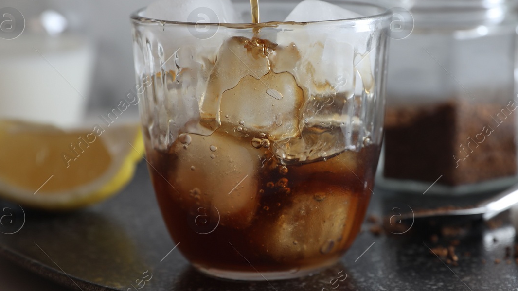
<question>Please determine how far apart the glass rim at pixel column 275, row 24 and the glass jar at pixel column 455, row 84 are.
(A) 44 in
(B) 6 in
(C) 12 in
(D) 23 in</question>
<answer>B</answer>
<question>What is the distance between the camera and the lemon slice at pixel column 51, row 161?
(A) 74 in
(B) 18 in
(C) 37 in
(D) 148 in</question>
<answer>B</answer>
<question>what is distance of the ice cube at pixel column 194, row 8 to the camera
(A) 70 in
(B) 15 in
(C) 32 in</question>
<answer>B</answer>
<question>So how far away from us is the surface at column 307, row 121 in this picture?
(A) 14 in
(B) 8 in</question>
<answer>A</answer>
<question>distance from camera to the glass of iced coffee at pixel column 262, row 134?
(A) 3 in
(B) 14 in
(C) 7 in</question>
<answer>B</answer>
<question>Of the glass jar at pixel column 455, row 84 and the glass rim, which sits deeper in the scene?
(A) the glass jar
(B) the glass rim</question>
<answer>A</answer>
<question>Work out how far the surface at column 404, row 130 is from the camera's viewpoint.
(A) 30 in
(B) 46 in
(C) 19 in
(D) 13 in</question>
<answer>C</answer>
